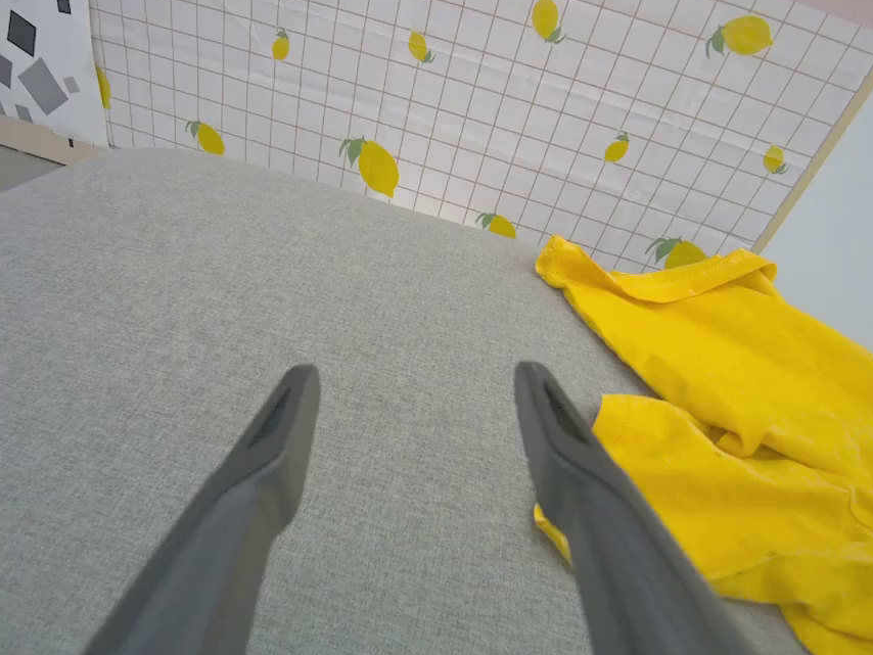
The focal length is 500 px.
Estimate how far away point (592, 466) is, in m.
0.078
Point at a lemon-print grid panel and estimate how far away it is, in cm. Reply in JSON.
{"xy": [462, 97], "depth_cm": 81.6}
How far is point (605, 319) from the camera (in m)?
0.321
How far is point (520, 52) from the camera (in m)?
0.761
